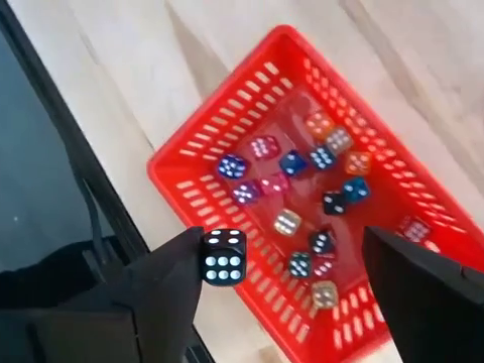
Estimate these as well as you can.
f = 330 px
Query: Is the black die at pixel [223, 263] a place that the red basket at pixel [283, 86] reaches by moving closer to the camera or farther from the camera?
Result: closer
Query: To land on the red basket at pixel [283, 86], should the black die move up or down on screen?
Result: up
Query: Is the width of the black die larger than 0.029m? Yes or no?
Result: no
